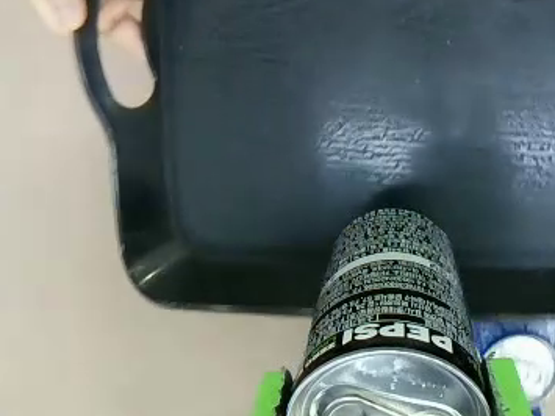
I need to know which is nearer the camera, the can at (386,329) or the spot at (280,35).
Of the two, the can at (386,329) and the spot at (280,35), the one nearest the camera is the can at (386,329).
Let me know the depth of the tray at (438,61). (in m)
The distance between the lens and the tray at (438,61) is 0.263 m.
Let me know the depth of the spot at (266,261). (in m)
The spot at (266,261) appears at a camera distance of 0.308 m.
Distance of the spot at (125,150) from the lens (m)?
The depth of the spot at (125,150) is 0.292 m.
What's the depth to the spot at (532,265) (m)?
Relative to the camera, the spot at (532,265) sits at a depth of 0.270 m.
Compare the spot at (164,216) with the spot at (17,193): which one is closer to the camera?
Between the spot at (164,216) and the spot at (17,193), the one closer to the camera is the spot at (164,216).
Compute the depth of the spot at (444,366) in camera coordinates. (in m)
The spot at (444,366) is at a depth of 0.117 m.
